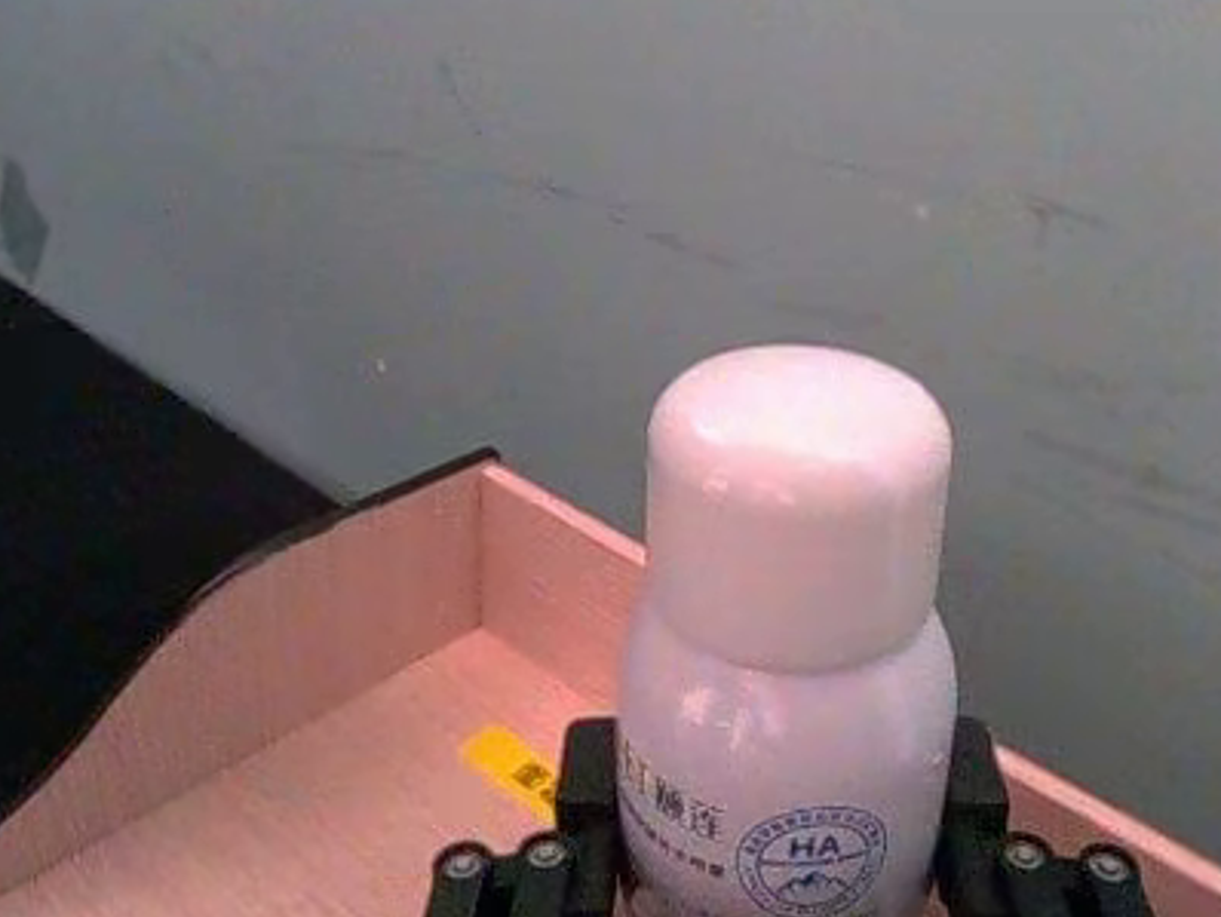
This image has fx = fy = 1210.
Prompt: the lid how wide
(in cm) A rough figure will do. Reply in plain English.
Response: Roughly 3 centimetres.

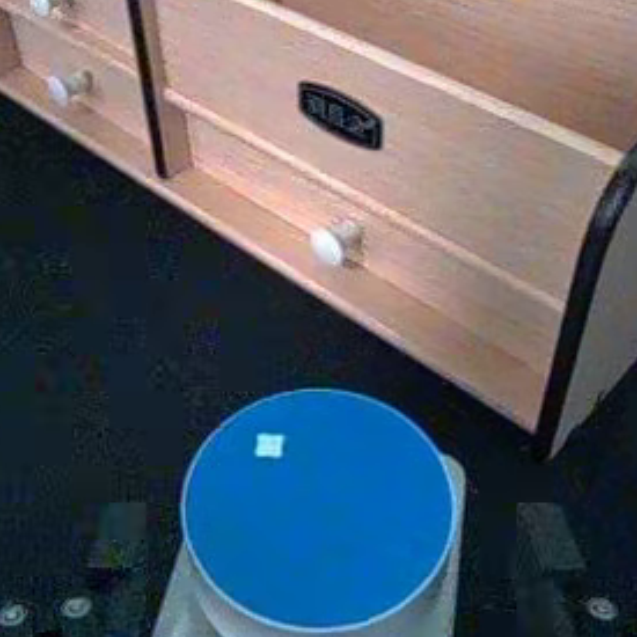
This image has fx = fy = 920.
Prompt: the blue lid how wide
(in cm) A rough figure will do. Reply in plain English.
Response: Roughly 5 centimetres.

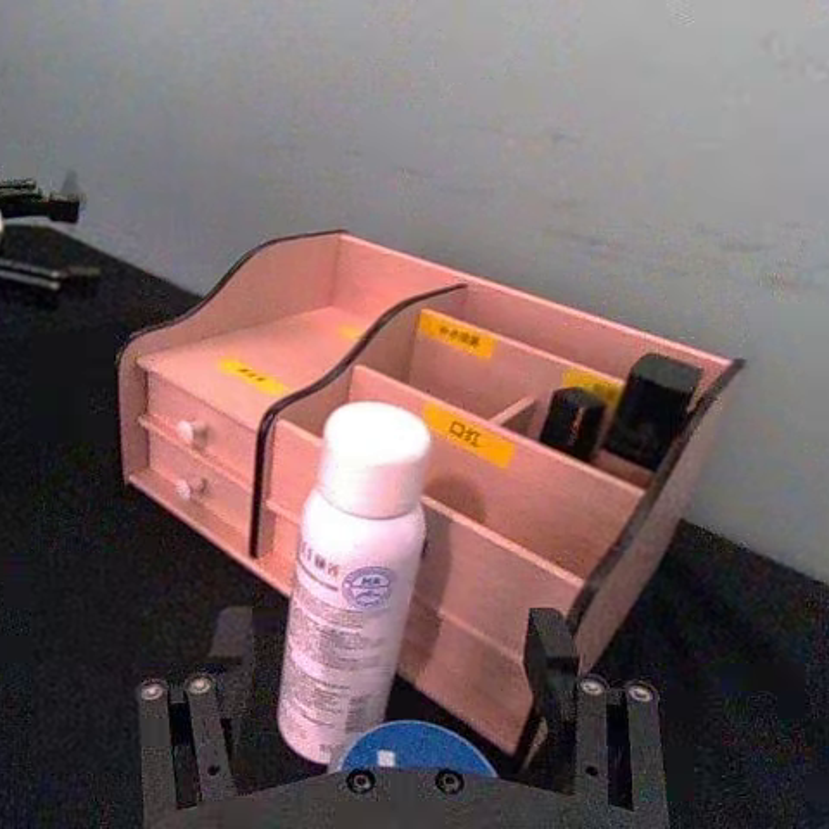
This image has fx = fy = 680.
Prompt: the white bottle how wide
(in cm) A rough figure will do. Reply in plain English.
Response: Roughly 4 centimetres.

